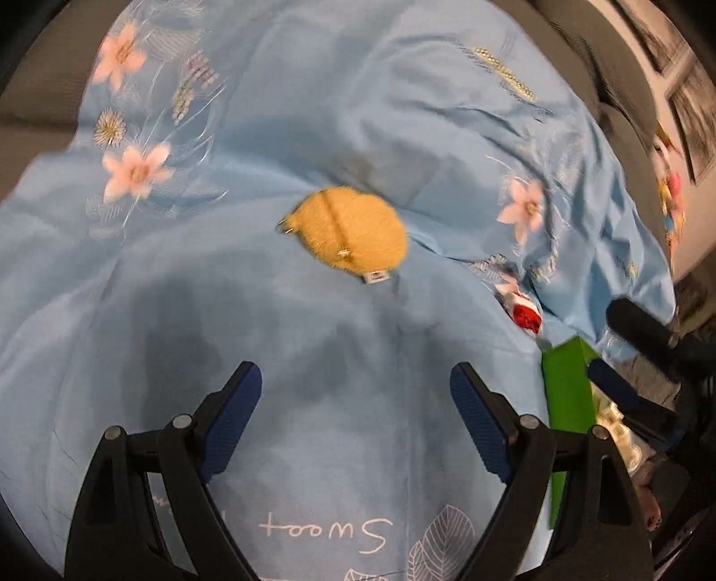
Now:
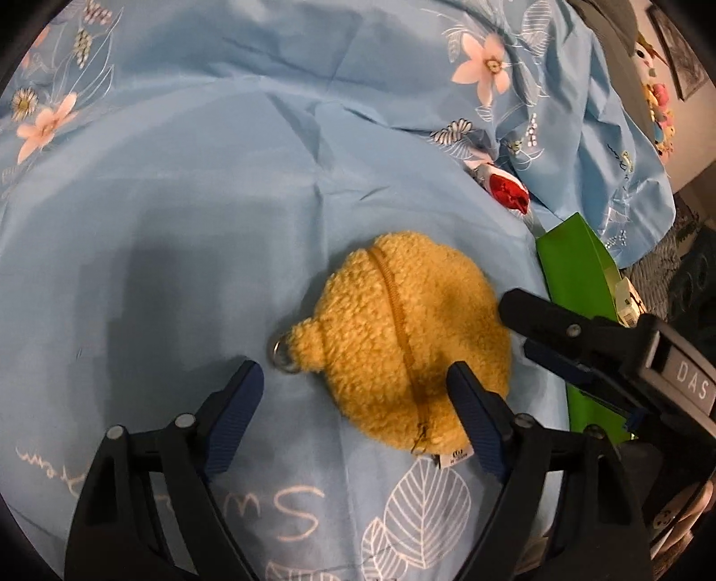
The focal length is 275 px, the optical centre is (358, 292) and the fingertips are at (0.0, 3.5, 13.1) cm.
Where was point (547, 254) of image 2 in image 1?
[549, 365]
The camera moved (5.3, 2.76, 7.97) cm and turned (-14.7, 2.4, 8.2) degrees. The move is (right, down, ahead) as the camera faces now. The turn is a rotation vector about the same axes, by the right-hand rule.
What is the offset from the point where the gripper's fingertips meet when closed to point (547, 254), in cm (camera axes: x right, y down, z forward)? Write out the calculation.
In image 1: (549, 365)
Lens distortion: too large to triangulate
Estimated depth ≈ 26.1 cm
Right of the camera ≈ 21.8 cm
Down from the camera ≈ -4.4 cm
Offset = (right, down, depth) − fingertips = (21.8, -4.4, 26.1) − (0.0, 3.5, 13.1) = (21.8, -7.9, 13.0) cm
Between the fingers? no
